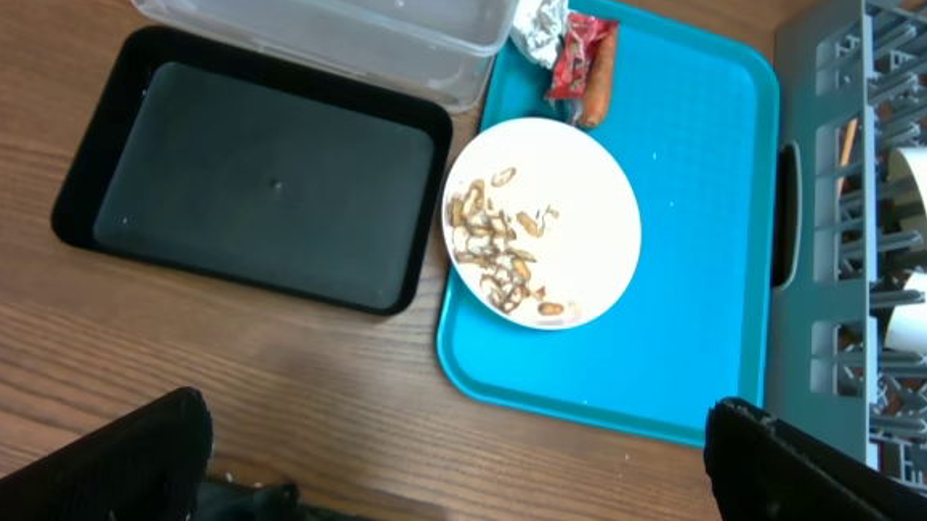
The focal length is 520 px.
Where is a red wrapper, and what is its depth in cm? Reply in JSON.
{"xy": [589, 29], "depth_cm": 50.8}
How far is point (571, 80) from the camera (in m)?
0.459
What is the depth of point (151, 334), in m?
0.399
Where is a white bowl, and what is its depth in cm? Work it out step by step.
Position in the image: (571, 178)
Endpoints: (465, 148), (616, 299)
Size in the image = sqrt((616 - 465)^2 + (299 - 148)^2) = 214 px
Physical size ≈ 18.6 cm
Distance = focal length * physical size / size in the image = 520 * 18.6 / 214 = 45.2 cm
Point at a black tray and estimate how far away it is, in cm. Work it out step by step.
Position in the image: (257, 170)
Endpoints: (88, 129), (433, 210)
Size in the image = sqrt((433 - 88)^2 + (210 - 129)^2) = 354 px
Physical size ≈ 27.6 cm
Distance = focal length * physical size / size in the image = 520 * 27.6 / 354 = 40.5 cm
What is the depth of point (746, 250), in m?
0.514
